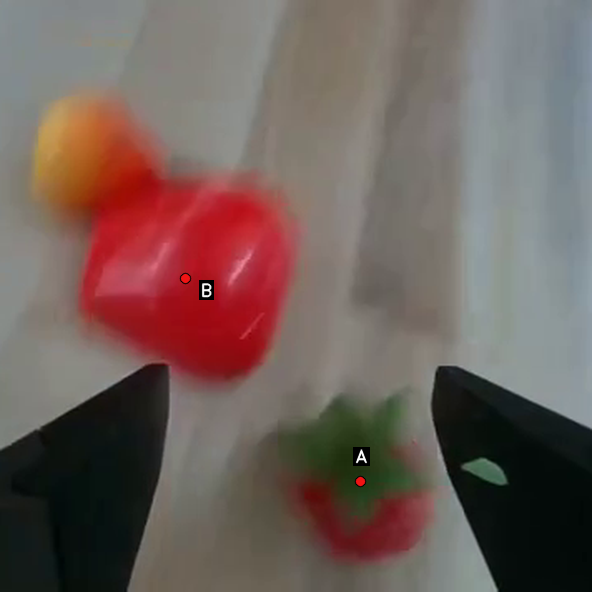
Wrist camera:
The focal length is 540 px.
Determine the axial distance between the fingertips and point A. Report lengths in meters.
0.011 m
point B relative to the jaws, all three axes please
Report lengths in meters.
left 0.027 m, up 0.013 m, forward 0.029 m
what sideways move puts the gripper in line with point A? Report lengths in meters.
right 0.016 m
